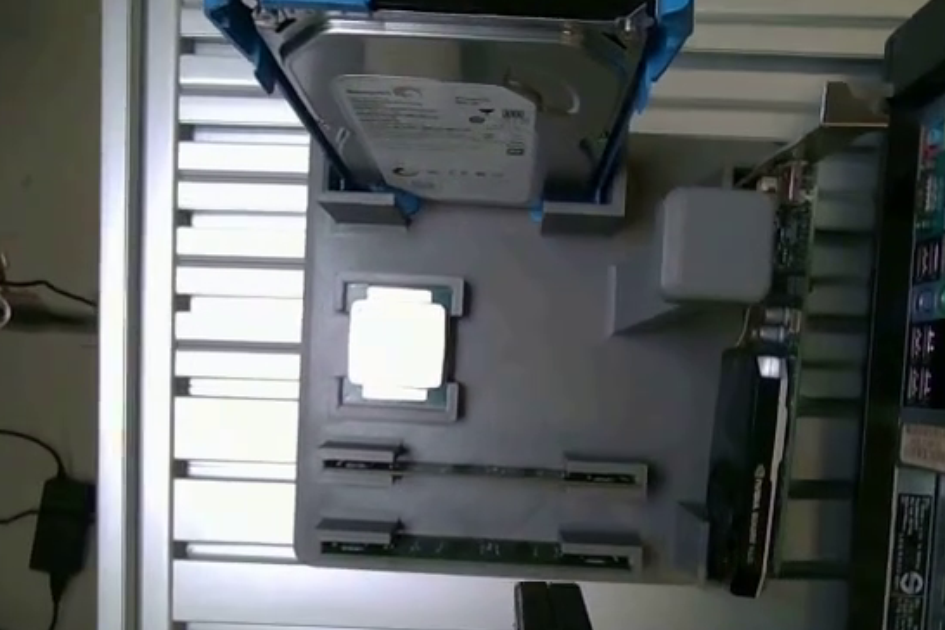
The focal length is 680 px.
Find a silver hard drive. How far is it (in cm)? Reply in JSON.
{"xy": [454, 116], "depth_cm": 21.3}
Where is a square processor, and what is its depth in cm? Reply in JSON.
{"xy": [397, 345], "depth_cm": 30.0}
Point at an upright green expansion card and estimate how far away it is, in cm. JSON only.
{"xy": [757, 488], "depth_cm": 24.3}
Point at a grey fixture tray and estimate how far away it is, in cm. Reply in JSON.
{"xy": [514, 359], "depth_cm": 31.4}
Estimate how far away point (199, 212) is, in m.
0.324
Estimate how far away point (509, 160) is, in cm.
24.9
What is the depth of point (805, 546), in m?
0.320
